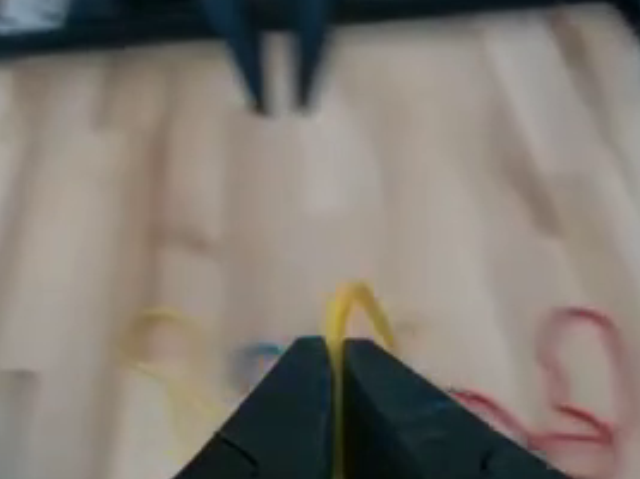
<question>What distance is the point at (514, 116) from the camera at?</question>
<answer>47.7 centimetres, roughly.</answer>
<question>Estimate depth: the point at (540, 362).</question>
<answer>The depth is 35.6 centimetres.</answer>
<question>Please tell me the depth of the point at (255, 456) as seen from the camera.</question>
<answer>7.0 centimetres.</answer>
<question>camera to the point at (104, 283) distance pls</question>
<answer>Approximately 39.9 centimetres.</answer>
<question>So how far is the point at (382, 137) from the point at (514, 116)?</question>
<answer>roughly 8.1 centimetres</answer>
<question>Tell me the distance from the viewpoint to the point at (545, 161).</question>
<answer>The depth is 44.8 centimetres.</answer>
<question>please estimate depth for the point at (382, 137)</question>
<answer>I'd estimate 46.9 centimetres.</answer>
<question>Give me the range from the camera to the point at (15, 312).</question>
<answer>38.9 centimetres or so.</answer>
